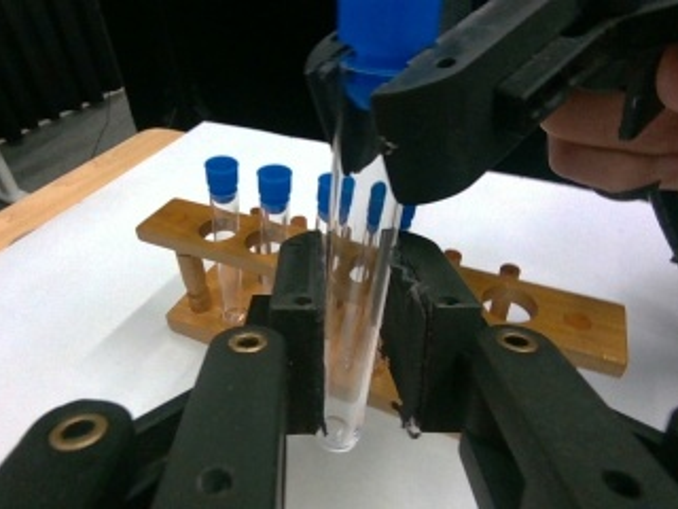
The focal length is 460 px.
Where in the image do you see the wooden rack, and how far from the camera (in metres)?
(545,312), 0.198 metres

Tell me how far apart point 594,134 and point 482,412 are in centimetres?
12.7

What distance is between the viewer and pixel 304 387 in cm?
8.1

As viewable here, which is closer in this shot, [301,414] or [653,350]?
[301,414]

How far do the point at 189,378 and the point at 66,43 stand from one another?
94.71 inches

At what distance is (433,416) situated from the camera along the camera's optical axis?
8.2cm

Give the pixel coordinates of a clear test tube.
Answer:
[352,308]

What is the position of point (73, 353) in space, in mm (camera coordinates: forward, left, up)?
(289, 174, -64)

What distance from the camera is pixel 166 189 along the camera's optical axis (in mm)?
446

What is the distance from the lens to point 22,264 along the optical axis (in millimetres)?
359

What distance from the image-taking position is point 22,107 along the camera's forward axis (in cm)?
197.4

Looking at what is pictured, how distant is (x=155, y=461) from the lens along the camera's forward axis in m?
0.064

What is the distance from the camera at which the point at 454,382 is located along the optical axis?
0.262 feet

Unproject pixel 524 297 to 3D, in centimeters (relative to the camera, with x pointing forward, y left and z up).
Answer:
(20.9, -8.2, -1.9)

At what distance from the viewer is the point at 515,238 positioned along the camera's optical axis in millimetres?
380

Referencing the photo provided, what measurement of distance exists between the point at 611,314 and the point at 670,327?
15.1 cm

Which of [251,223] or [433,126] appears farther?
[251,223]

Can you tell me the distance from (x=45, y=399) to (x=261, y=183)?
0.623 ft

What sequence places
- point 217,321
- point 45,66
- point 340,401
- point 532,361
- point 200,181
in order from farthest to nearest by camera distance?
point 45,66 → point 200,181 → point 217,321 → point 340,401 → point 532,361
